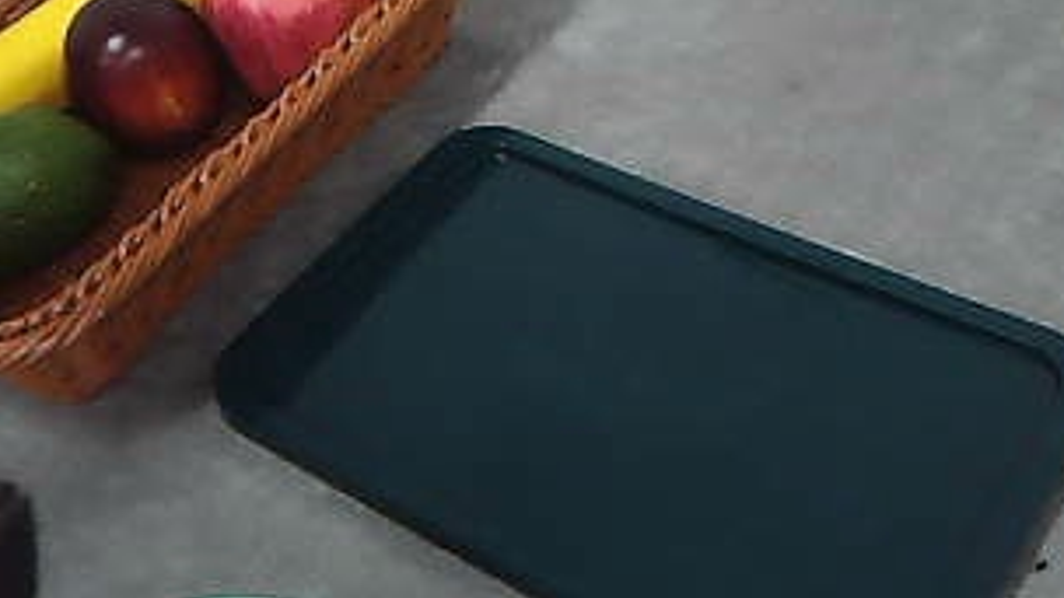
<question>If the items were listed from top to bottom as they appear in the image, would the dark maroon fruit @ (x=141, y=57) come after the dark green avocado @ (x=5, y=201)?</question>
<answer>No.</answer>
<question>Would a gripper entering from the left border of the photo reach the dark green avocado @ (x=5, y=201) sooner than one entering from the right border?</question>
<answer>Yes.</answer>
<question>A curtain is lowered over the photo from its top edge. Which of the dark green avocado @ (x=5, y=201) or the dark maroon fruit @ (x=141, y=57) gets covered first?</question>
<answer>The dark maroon fruit.</answer>
